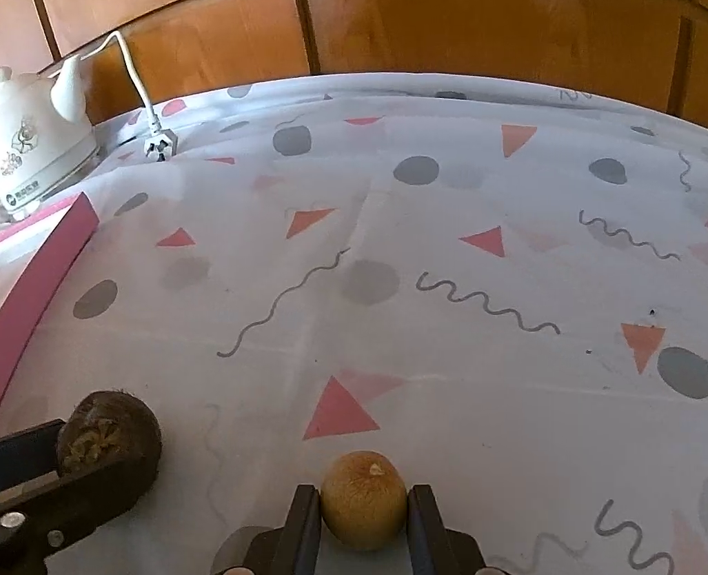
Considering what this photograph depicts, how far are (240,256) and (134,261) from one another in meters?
0.074

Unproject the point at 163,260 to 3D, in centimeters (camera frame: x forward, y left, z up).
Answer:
(23.5, 11.2, 2.0)

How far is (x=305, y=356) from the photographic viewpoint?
16.7 cm

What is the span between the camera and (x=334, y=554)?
0.105 meters

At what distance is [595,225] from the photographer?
22.3cm

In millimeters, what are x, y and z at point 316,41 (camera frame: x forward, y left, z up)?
(406, 40, 272)

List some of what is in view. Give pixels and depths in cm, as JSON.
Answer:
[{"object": "small tan round fruit", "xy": [363, 508], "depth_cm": 10.0}]

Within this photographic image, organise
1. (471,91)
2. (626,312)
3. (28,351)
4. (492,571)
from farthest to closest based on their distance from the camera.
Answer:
1. (471,91)
2. (28,351)
3. (626,312)
4. (492,571)

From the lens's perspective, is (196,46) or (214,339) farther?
(196,46)

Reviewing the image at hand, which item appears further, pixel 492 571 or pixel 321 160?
pixel 321 160

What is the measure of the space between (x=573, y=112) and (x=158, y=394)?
40.2 centimetres

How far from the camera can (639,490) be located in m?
0.107

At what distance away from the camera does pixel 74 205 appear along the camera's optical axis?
0.264m

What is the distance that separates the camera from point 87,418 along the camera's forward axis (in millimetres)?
121

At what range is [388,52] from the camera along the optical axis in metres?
0.398

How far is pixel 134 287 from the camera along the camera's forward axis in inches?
8.59

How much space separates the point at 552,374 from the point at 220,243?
0.620ft

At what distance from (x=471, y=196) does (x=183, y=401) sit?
19.8cm
